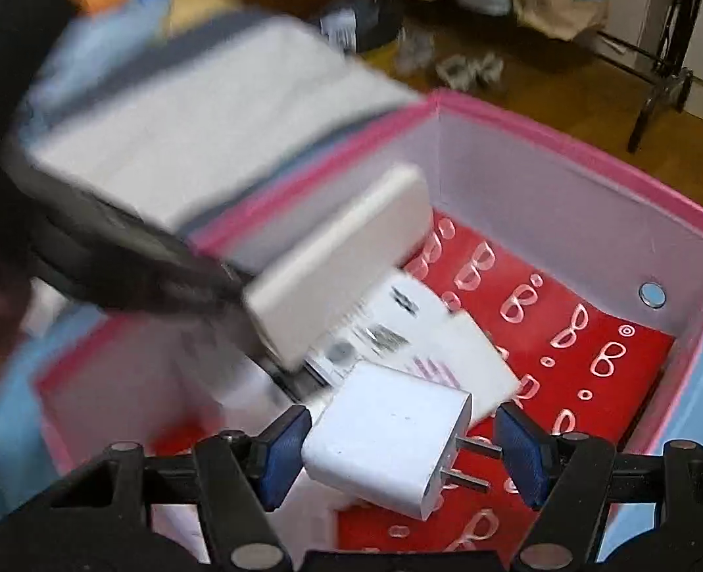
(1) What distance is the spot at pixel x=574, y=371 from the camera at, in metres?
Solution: 0.245 metres.
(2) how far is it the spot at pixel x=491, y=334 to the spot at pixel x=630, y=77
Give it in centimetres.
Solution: 153.2 centimetres.
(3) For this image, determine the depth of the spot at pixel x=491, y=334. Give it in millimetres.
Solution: 267 millimetres.
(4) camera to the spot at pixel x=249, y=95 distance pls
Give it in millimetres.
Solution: 524 millimetres.
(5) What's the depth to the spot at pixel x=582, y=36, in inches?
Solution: 52.3 inches.
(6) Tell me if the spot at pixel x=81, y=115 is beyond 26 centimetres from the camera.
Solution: Yes.
